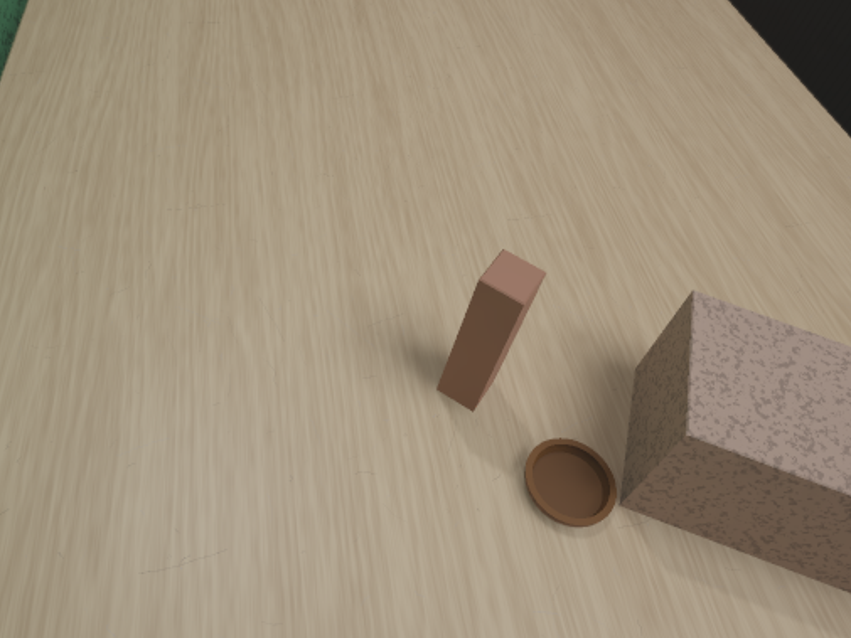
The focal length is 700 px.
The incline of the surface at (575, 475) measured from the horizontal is 0 deg.
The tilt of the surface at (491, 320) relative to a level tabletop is 90 deg.
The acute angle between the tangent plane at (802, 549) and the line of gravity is 0 deg.
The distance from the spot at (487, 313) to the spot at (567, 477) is 10.6 centimetres.
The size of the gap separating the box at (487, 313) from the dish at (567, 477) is 3.9 centimetres.
